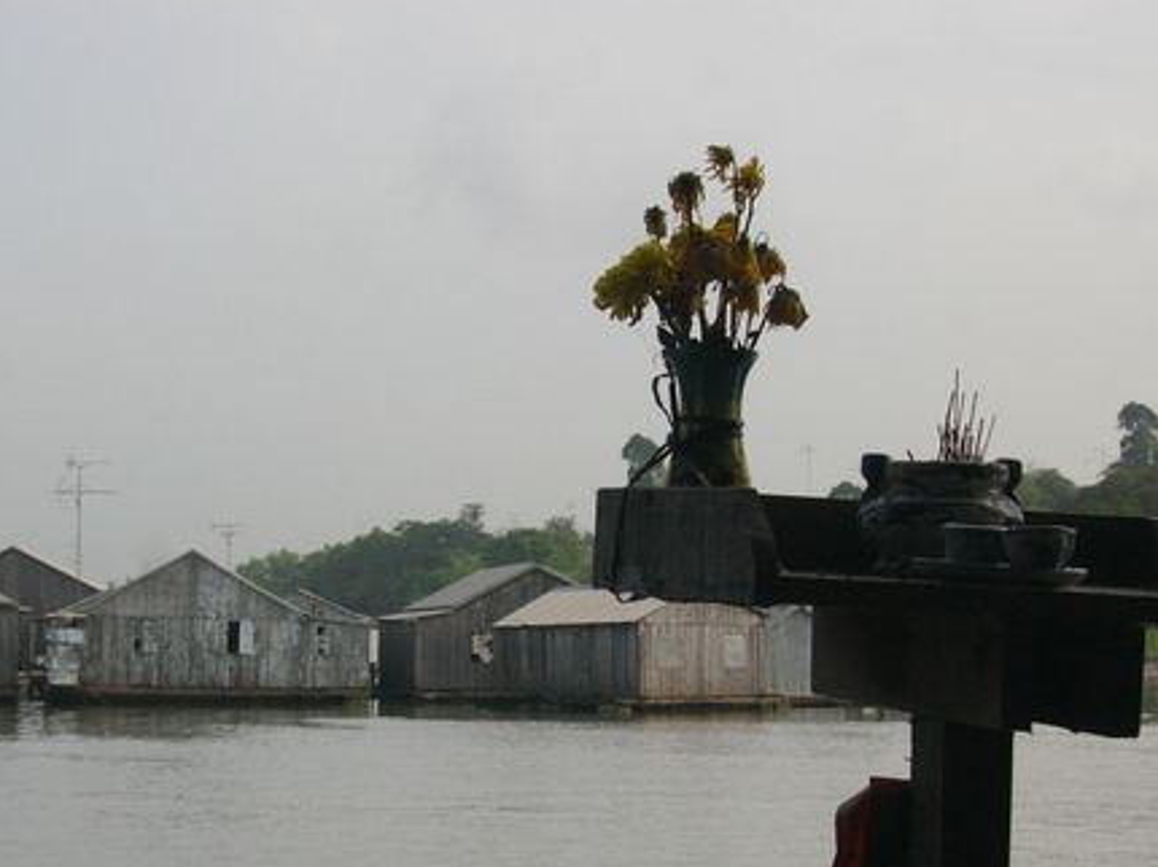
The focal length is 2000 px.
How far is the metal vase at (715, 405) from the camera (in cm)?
415.6
